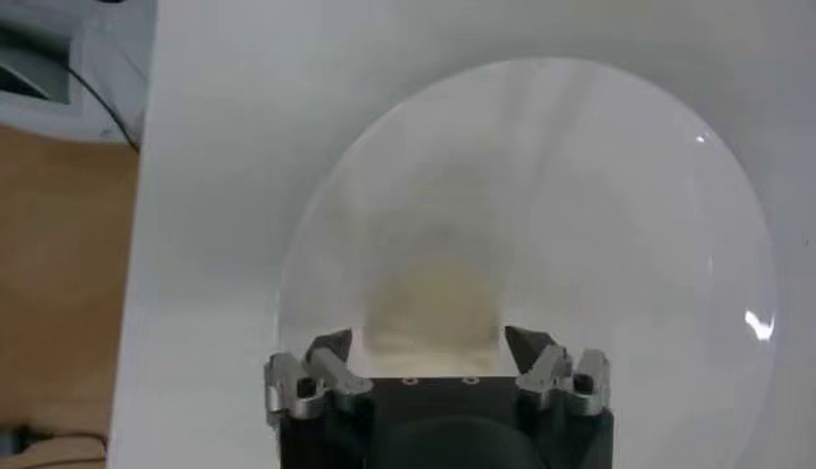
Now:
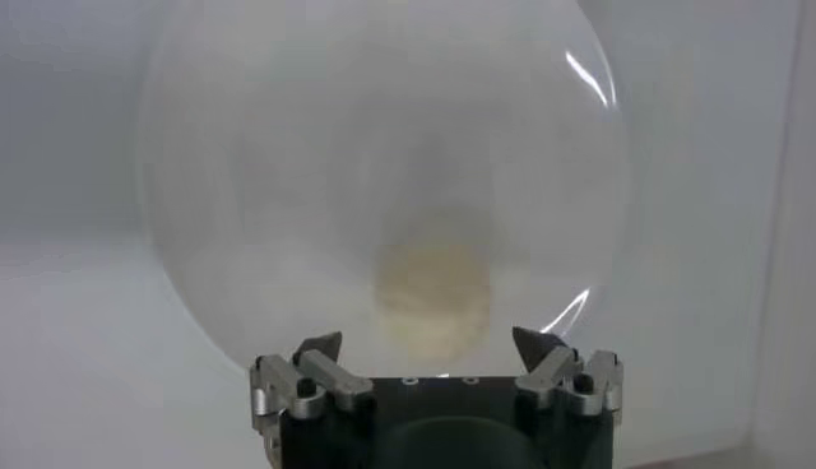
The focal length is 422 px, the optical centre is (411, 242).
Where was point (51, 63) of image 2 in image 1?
[211, 193]
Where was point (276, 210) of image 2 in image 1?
[398, 351]
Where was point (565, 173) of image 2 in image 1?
[702, 333]
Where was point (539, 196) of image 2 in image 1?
[670, 355]
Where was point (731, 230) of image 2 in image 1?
out of view
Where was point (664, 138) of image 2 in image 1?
out of view
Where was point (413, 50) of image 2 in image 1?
[559, 197]
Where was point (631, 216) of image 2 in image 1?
[768, 379]
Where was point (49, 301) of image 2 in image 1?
[170, 421]
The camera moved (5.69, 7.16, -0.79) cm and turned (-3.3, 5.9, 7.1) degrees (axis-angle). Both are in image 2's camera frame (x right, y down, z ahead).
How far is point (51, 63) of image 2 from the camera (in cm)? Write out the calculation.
Same point in image 1: (211, 193)
Lens distortion: small
Corrected for the turn = (211, 193) rotated by (3.3, -5.9, -7.1) degrees = (147, 194)
Shift in y = 194 - 63 = 131 px
Pixels from centre = 194 - 242 = -48 px
Depth = (focal length * move down - pixels from centre * move ahead) / shift = (422 * 7.16 - (-48) * (-0.79)) / 131 = (3021.52 - 37.92) / 131 = 2983.6 / 131 = 22.8 cm
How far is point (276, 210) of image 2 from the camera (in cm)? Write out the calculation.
Same point in image 1: (398, 351)
Lens distortion: small
Corrected for the turn = (398, 351) rotated by (3.3, -5.9, -7.1) degrees = (367, 330)
Shift in y = 330 - 210 = 120 px
Pixels from centre = 330 - 242 = 88 px
Depth = (focal length * move down - pixels from centre * move ahead) / shift = (422 * 7.16 - 88 * (-0.79)) / 120 = (3021.52 - (-69.52)) / 120 = 3091.04 / 120 = 25.8 cm
